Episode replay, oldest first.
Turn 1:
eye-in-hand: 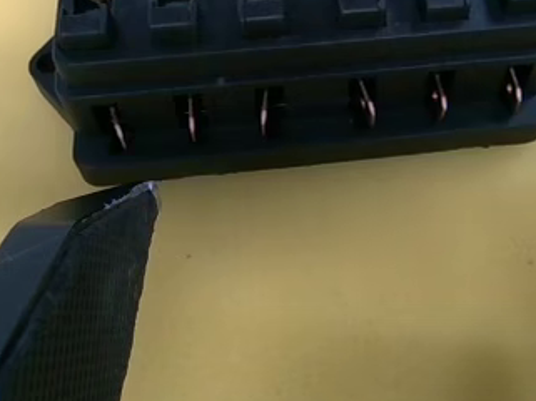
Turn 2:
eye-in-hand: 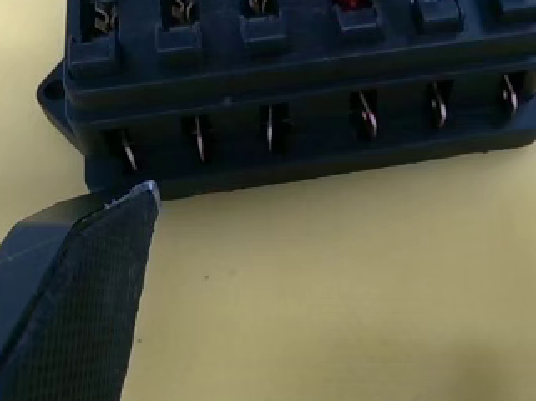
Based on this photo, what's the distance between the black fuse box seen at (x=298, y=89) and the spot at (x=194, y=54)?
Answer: approx. 20 millimetres
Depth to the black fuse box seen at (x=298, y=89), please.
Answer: approx. 123 millimetres
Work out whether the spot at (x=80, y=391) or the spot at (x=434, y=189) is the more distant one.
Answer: the spot at (x=434, y=189)
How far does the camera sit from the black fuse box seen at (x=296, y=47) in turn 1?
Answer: approx. 115 millimetres
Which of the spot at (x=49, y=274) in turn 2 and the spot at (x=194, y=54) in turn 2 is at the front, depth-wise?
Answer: the spot at (x=49, y=274) in turn 2
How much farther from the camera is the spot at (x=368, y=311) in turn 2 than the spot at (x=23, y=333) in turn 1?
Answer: 63 millimetres
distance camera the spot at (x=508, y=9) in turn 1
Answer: approx. 114 millimetres
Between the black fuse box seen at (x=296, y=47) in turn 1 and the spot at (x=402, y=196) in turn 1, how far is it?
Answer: approx. 39 millimetres
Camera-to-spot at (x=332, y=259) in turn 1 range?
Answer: approx. 127 millimetres
